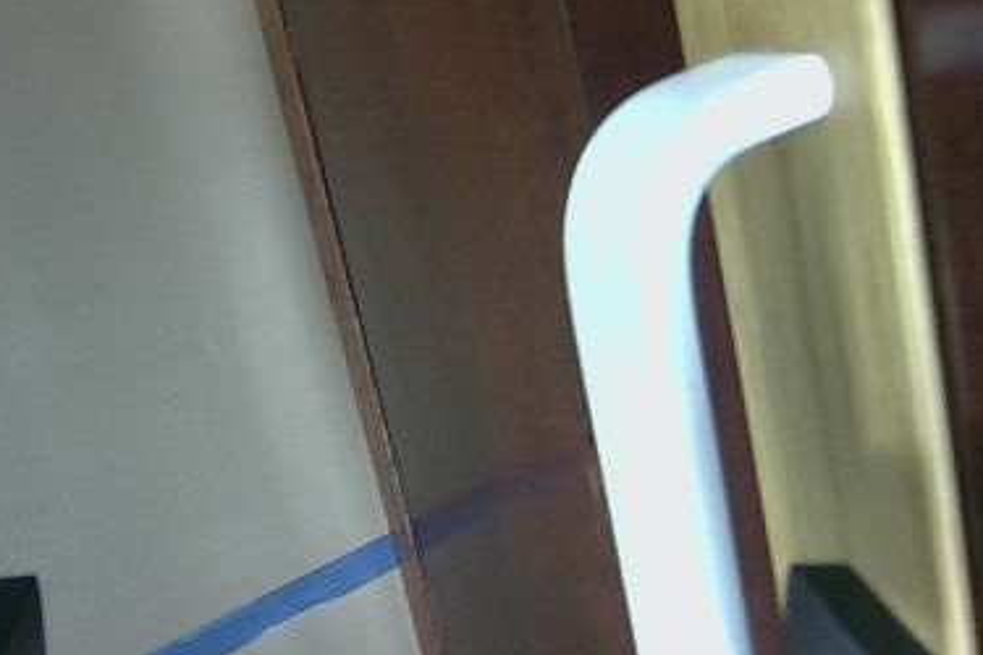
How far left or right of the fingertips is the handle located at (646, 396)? Best guess: 2.4cm to the right.
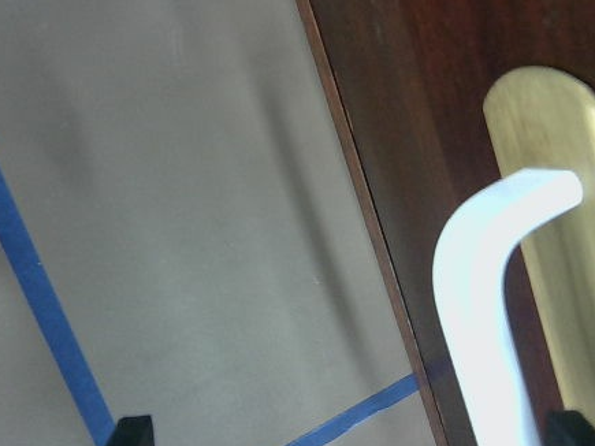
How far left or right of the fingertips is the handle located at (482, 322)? Best guess: 2.9cm to the right.
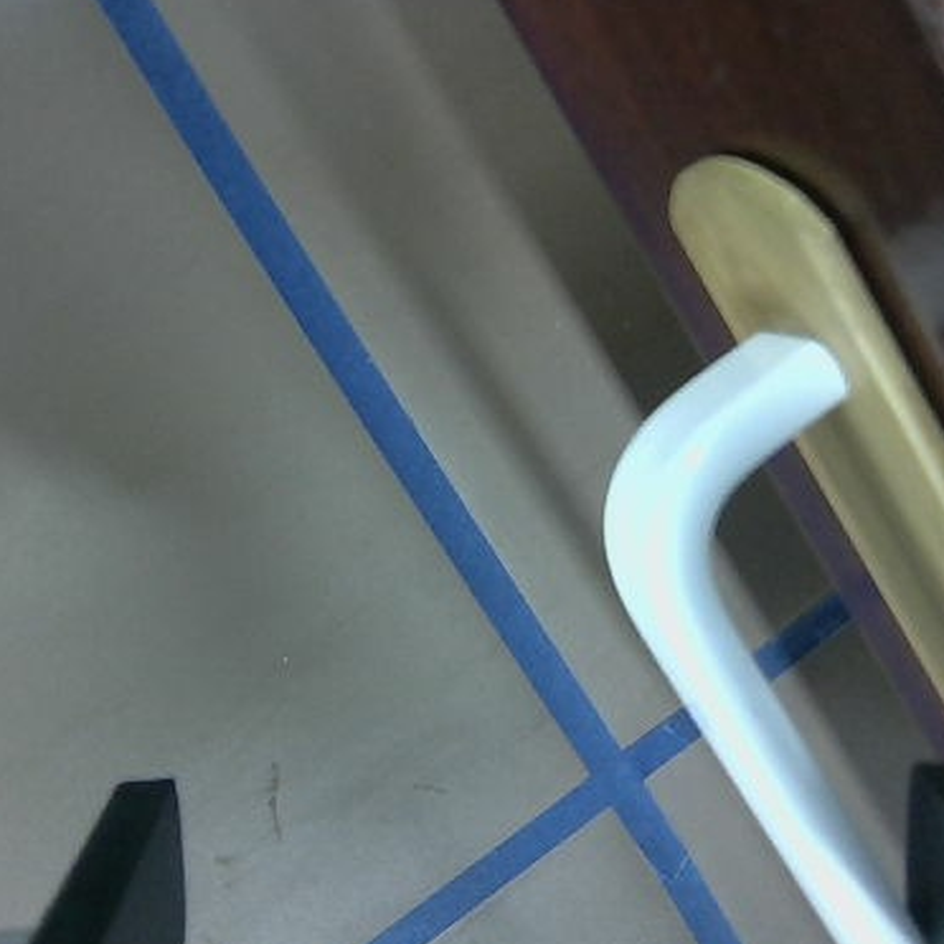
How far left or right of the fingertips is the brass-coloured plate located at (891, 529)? Best guess: 4.8cm to the right.
